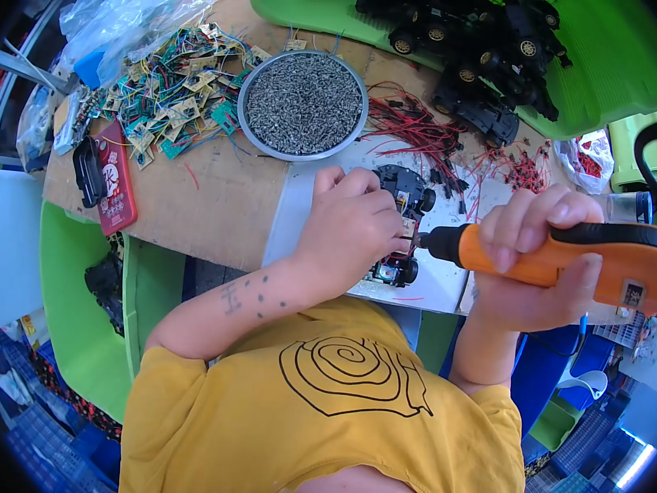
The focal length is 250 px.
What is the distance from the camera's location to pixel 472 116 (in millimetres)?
280

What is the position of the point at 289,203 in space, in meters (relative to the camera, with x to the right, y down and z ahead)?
(-0.047, -0.051, 0.301)

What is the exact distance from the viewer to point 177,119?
24.6 centimetres

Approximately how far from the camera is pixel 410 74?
0.293m

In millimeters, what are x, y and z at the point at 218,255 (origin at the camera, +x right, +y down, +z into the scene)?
(-140, 13, 299)

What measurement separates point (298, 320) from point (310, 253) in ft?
0.535

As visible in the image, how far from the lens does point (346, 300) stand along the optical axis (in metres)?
0.392

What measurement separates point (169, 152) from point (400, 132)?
1.003 feet

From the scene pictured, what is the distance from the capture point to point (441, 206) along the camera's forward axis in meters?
0.319

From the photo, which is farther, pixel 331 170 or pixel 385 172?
pixel 385 172

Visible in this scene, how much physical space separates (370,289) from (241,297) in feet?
0.552

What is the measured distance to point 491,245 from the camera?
11.9cm

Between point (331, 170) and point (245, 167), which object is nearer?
point (331, 170)

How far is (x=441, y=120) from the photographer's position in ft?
0.996

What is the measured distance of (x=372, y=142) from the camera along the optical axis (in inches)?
11.83

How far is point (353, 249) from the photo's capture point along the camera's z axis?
0.192m

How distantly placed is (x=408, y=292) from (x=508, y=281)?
209 millimetres

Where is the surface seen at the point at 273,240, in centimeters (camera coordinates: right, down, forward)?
(-6.8, -0.7, 30.5)

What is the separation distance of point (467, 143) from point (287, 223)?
0.289 m

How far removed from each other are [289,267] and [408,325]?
0.319 m
